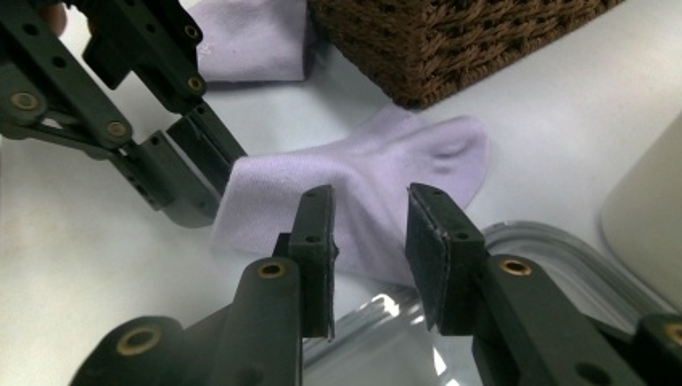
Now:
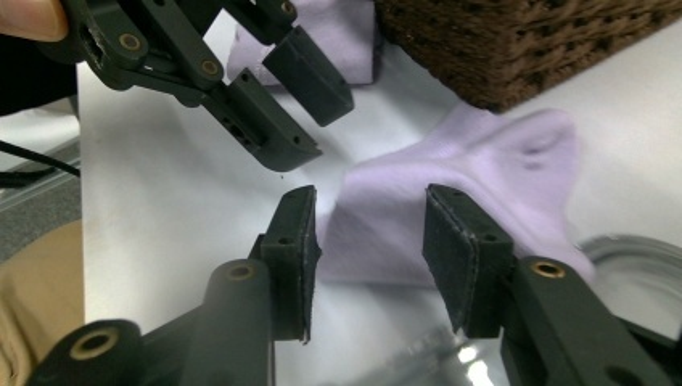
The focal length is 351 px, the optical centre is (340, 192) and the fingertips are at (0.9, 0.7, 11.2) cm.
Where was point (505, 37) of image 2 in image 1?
[415, 37]
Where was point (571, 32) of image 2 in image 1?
[481, 34]
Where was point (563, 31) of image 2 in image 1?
[473, 32]
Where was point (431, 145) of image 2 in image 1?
[354, 140]
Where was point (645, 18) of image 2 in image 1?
[552, 22]
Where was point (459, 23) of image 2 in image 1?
[378, 23]
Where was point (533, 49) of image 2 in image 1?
[444, 48]
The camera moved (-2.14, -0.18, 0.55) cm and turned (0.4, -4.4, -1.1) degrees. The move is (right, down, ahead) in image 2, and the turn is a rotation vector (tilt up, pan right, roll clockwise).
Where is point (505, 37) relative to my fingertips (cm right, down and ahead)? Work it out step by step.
In image 1: (415, 37)
Lens distortion: small
Corrected for the turn = (415, 37) rotated by (-0.4, 4.4, 1.1) degrees = (446, 39)
Shift in x = 446 - 505 = -59 px
Pixels from centre = 446 - 340 = 106 px
Depth = (focal length × move right - pixels from centre × move ahead) / shift = (351 × (-2.14) - 106 × 0.55) / (-59) = (-751.14 - 58.3) / (-59) = -809.44 / (-59) = 13.7 cm
Right of the camera = (x - centre x) × depth / focal length = (505 - 340) × 13.7 / 351 = 6.4 cm
Down from the camera = (y - centre y) × depth / focal length = (37 - 192) × 13.7 / 351 = -6.0 cm
From the fingertips = (right, down, depth) - fingertips = (6.4, -6.0, 13.7) - (0.9, 0.7, 11.2) = (5.5, -6.7, 2.5) cm
Between the fingers? no
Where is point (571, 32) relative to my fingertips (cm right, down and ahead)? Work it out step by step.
In image 1: (481, 34)
Lens distortion: small
Corrected for the turn = (481, 34) rotated by (-0.4, 4.4, 1.1) degrees = (516, 35)
Shift in x = 516 - 571 = -55 px
Pixels from centre = 516 - 340 = 176 px
Depth = (focal length × move right - pixels from centre × move ahead) / shift = (351 × (-2.14) - 176 × 0.55) / (-55) = (-751.14 - 96.8) / (-55) = -847.94 / (-55) = 15.4 cm
Right of the camera ≈ 10.3 cm
Down from the camera ≈ -7.1 cm
From the fingertips = (right, down, depth) - fingertips = (10.3, -7.1, 15.4) - (0.9, 0.7, 11.2) = (9.4, -7.8, 4.2) cm
Between the fingers? no
